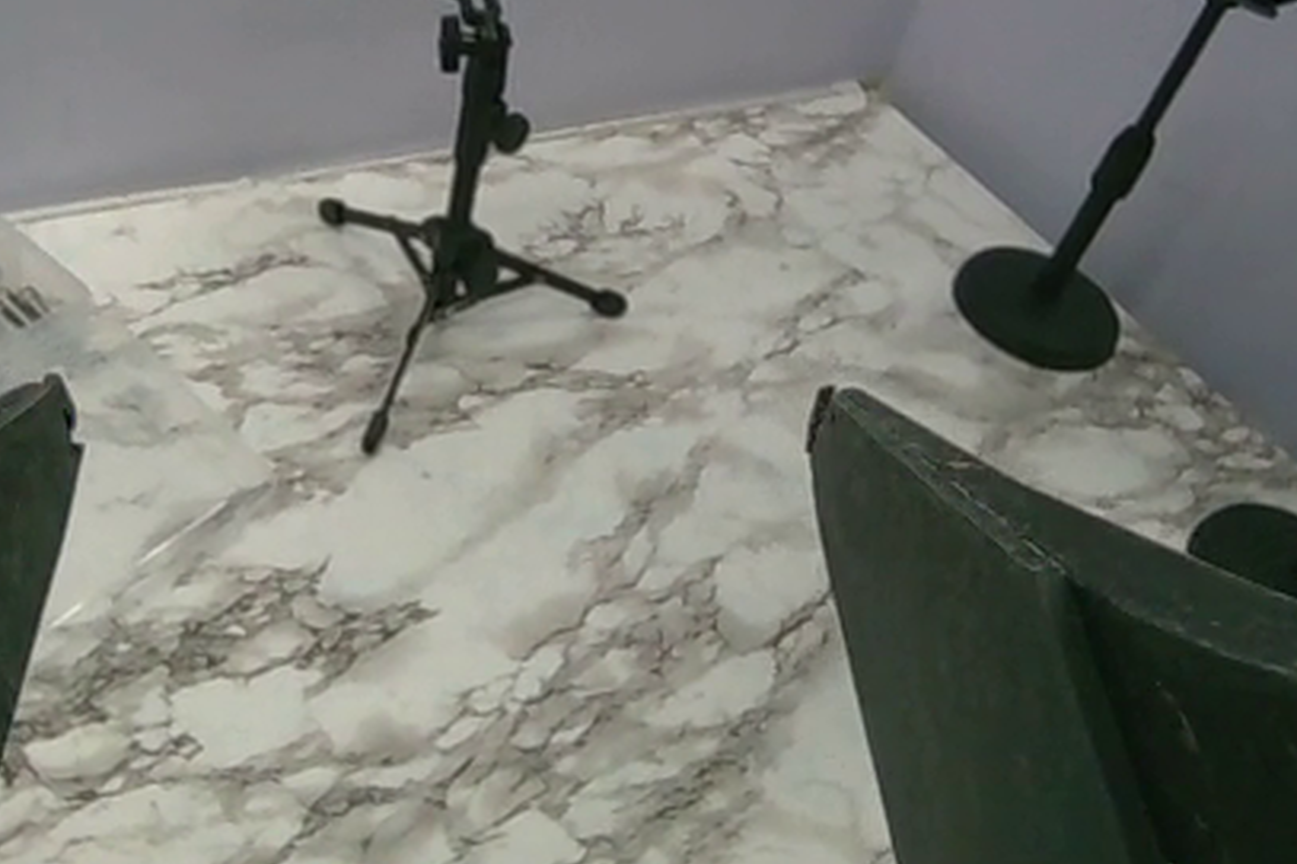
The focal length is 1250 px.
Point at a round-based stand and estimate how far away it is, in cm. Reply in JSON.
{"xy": [1069, 329], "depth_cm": 81.3}
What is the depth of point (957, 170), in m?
0.964
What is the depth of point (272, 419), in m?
0.658
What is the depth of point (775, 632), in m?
0.609
